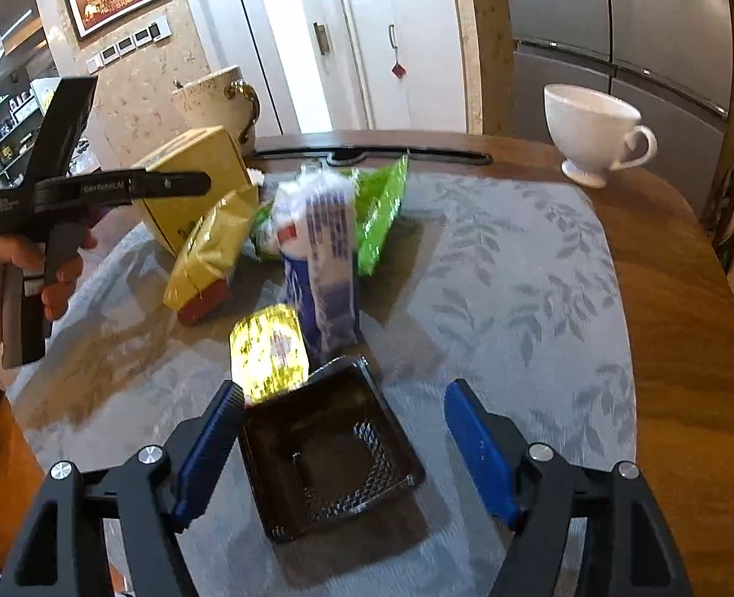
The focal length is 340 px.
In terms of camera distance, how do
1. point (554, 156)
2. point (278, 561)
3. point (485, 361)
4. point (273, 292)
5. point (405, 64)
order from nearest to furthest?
point (278, 561) < point (485, 361) < point (273, 292) < point (554, 156) < point (405, 64)

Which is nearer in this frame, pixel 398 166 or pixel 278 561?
pixel 278 561

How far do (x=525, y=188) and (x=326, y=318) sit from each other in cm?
18.9

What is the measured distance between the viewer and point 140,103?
1203 mm

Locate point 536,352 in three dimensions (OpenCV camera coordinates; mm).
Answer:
(78, 24, 139)

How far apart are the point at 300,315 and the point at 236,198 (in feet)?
0.304

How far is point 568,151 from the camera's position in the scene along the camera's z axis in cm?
21.6

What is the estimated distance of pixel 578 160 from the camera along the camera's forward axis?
21.4cm

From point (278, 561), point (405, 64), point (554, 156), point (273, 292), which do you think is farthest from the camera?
point (405, 64)

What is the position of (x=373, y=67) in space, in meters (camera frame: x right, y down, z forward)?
(0.054, -1.248, 1.512)

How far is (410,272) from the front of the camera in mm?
188

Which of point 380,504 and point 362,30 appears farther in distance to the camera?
point 362,30

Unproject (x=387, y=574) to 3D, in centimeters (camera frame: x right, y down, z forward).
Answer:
(0.9, 9.6, 8.8)

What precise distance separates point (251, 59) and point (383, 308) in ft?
6.472

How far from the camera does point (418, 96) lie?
1.395 m

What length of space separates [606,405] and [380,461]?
10.1 cm

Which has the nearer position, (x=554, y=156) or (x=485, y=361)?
(x=485, y=361)

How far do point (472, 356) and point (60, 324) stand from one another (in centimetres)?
34.7

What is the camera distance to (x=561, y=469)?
6.4cm

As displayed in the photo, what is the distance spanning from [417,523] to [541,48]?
44.30 inches

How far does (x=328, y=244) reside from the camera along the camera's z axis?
0.414 feet

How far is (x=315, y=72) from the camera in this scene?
1.708 m

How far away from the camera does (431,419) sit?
128mm
